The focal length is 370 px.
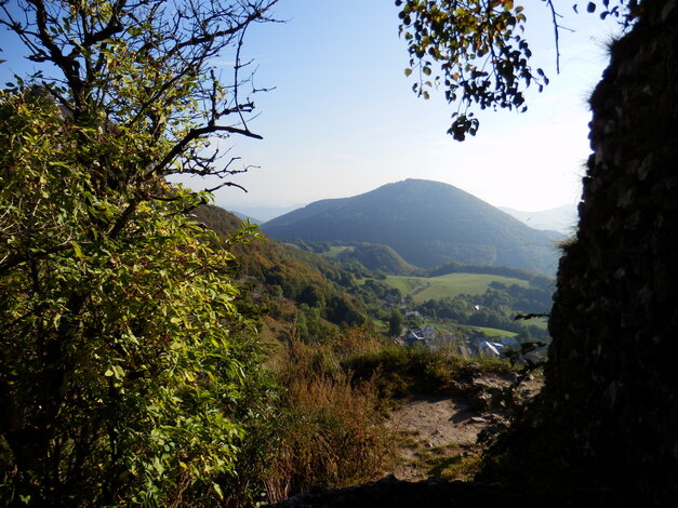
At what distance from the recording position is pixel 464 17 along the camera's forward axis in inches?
117

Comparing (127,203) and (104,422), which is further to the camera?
(127,203)

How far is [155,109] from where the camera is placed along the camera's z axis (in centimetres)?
372

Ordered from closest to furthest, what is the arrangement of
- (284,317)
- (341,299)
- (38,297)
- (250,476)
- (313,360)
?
(38,297)
(250,476)
(313,360)
(284,317)
(341,299)

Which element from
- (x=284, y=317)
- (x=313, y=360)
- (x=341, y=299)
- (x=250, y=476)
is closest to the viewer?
(x=250, y=476)

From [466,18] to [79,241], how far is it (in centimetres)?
328

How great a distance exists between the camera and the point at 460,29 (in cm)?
302

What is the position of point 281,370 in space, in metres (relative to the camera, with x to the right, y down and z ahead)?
(-1.17, 2.38, 7.59)

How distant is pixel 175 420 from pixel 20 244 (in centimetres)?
156

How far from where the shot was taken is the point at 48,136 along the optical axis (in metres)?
2.56

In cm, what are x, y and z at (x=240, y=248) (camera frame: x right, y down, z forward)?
(-1813, -110, 6825)

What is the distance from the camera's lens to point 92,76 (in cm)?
341

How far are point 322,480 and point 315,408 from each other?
1.14 meters

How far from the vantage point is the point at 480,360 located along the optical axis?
9.45 meters

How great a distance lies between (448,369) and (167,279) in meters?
7.62

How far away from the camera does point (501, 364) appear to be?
9039 millimetres

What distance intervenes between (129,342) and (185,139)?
1.92 m

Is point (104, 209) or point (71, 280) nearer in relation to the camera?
point (71, 280)

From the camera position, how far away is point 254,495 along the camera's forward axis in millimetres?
3852

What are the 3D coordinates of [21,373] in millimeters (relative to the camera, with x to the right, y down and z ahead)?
(-2301, 865, 2682)

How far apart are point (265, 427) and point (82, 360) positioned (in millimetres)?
2407

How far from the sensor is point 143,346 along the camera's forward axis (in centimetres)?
266
